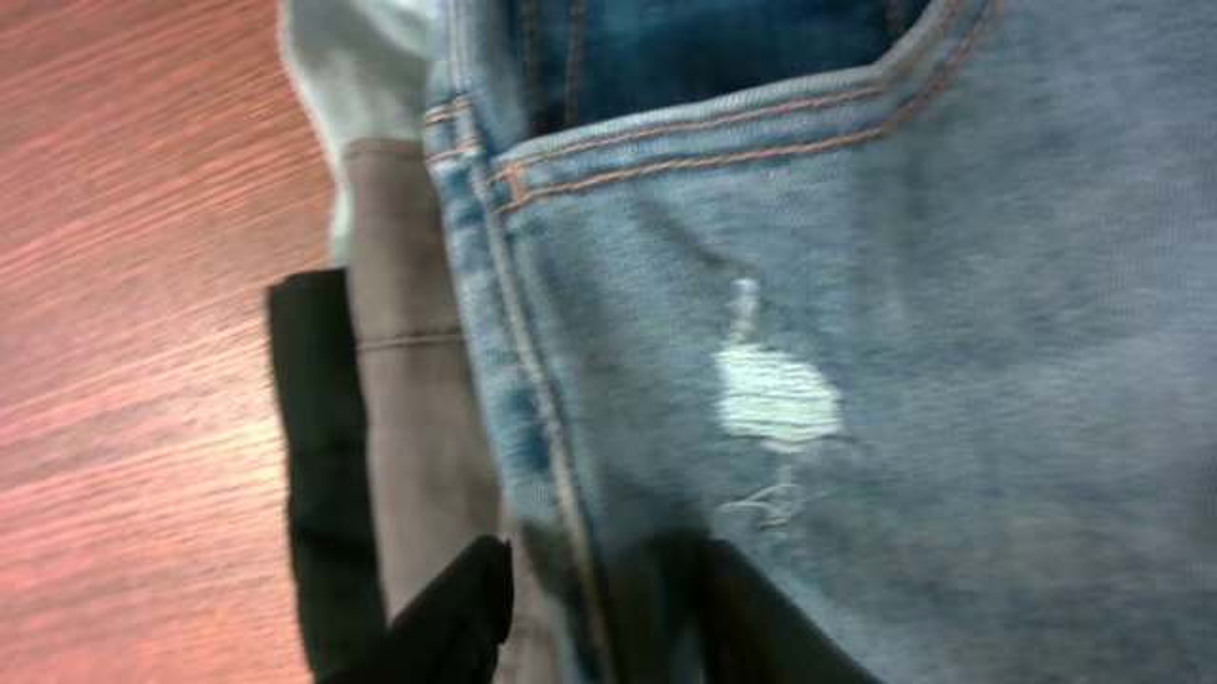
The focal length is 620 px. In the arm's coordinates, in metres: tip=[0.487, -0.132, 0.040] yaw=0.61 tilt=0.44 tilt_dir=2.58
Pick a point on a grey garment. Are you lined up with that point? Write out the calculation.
Grey garment: at (438, 506)
Spot straight below the gripper: (603, 560)
Gap right in the image ≈ -0.033 m
Gap up in the image ≈ 0.003 m
Image right, in the arm's axes = (cos(yaw), sin(yaw)) = (cos(0.61), sin(0.61)) = (0.820, 0.573)
Image up, in the arm's axes = (-sin(yaw), cos(yaw)) = (-0.573, 0.820)
Move = gap right × image right + gap up × image up = -0.033 × (0.820, 0.573) + 0.003 × (-0.573, 0.820) = (-0.029, -0.016) m
Target = tip + move = (0.487, -0.132) + (-0.029, -0.016) = (0.458, -0.148) m
Length of the move = √((-0.029)² + (-0.016)²) = 0.033 m
Lined up (within 0.02 m)? 0.033 ≥ 0.02, so no
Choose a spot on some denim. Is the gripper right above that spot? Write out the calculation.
Denim: at (839, 278)
Spot straight below the gripper: (603, 560)
Gap right in the image ≈ 0.038 m
Gap up in the image ≈ 0.045 m
Image right, in the arm's axes = (cos(yaw), sin(yaw)) = (cos(0.61), sin(0.61)) = (0.820, 0.573)
Image up, in the arm's axes = (-sin(yaw), cos(yaw)) = (-0.573, 0.820)
Move = gap right × image right + gap up × image up = 0.038 × (0.820, 0.573) + 0.045 × (-0.573, 0.820) = (0.005, 0.059) m
Target = tip + move = (0.487, -0.132) + (0.005, 0.059) = (0.492, -0.073) m
Length of the move = √(0.005² + 0.059²) = 0.059 m
Lined up (within 0.02 m)? 0.059 ≥ 0.02, so no
